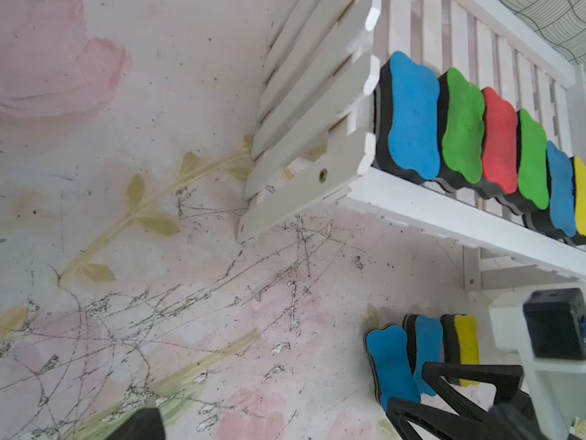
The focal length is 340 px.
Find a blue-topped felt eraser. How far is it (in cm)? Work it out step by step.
Position in the image: (409, 89)
Endpoints: (406, 55), (408, 179)
Span in pixels = √((408 - 406)² + (179 - 55)²) = 124 px
Actual span ≈ 7.2 cm
Depth = focal length × actual span / span in pixels = 340 × 7.2 / 124 = 19.7 cm
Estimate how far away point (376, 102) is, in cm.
20.0
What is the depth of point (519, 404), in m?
0.241
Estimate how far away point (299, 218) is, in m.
0.317
